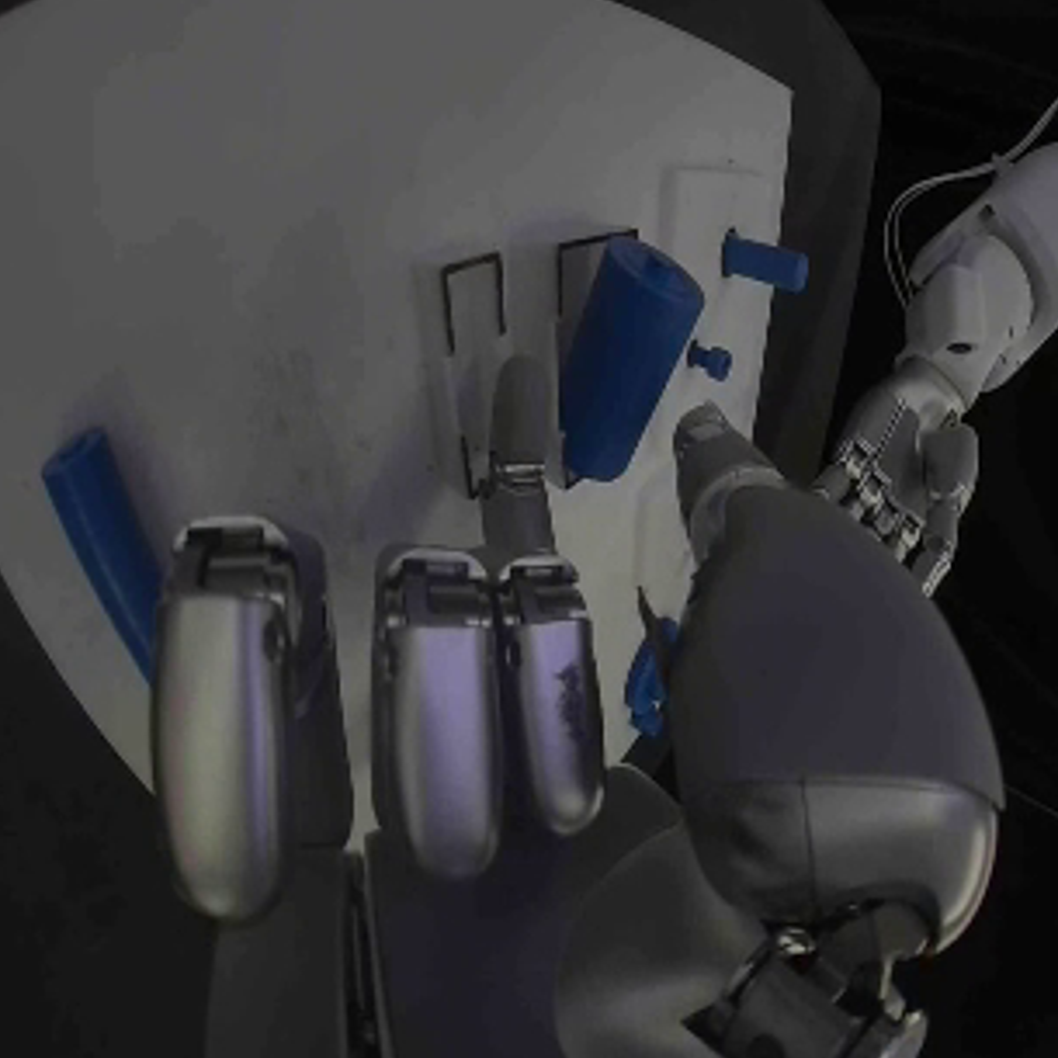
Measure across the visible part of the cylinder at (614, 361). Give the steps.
Real span ≈ 2.9 cm
Endpoints: (573, 347), (664, 380)
Apparent span = √((664 - 573)² + (380 - 347)²) = 97 px
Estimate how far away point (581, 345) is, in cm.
14.0
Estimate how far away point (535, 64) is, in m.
0.117
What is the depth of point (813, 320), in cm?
41.8
